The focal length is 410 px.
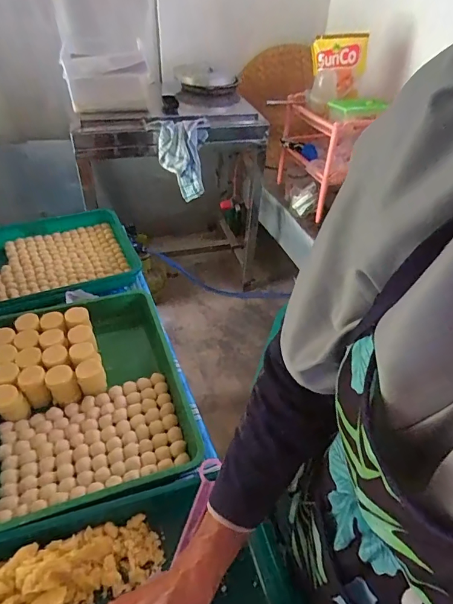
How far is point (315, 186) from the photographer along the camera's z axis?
157.5 cm

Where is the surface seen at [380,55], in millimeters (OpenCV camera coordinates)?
(551, -881, 1457)

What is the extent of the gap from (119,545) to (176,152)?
3.812 ft

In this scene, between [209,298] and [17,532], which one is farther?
[209,298]

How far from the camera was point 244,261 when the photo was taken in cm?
181.0

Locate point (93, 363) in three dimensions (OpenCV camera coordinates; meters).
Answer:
(-0.194, 0.090, 0.598)

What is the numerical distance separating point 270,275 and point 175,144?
0.79 m

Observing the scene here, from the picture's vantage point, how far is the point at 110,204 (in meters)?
1.70

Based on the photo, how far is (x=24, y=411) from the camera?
0.57 metres

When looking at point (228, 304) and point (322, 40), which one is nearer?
point (322, 40)

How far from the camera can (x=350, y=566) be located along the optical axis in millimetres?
334

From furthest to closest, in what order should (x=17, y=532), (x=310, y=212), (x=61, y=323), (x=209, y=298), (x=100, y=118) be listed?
1. (x=209, y=298)
2. (x=310, y=212)
3. (x=100, y=118)
4. (x=61, y=323)
5. (x=17, y=532)

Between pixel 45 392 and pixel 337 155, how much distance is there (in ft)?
4.13

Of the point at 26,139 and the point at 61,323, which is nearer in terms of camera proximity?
the point at 61,323

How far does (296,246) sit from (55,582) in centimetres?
142.1

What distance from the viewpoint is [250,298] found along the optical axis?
1937mm

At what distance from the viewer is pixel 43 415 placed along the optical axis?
0.56 metres

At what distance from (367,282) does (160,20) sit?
5.283 ft

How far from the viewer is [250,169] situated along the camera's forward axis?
5.614 ft

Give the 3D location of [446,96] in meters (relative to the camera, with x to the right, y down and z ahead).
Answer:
(0.102, -0.096, 0.190)

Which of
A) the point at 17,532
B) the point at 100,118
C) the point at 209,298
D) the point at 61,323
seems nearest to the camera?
the point at 17,532

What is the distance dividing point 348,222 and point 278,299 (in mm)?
1658

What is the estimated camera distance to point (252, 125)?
4.641ft
